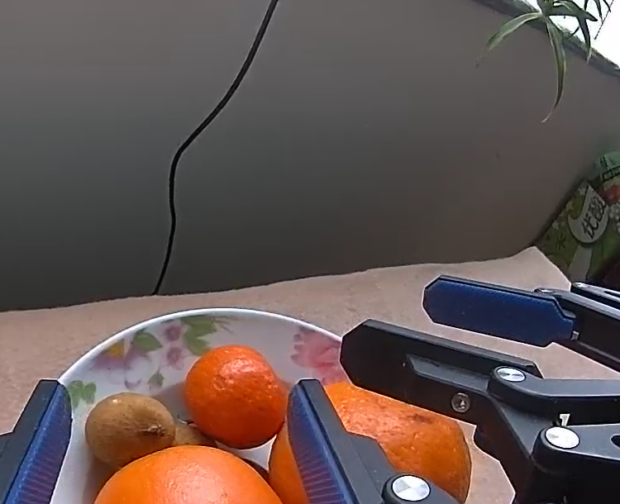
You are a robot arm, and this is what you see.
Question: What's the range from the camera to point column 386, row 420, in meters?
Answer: I'd say 0.16 meters.

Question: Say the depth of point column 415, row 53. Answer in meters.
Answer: Approximately 0.40 meters.

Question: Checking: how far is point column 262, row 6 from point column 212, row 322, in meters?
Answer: Approximately 0.21 meters.

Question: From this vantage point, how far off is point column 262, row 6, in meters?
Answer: 0.30 meters, roughly.

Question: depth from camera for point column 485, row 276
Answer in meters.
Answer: Approximately 0.38 meters.

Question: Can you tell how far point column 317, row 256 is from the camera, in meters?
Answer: Approximately 0.53 meters.

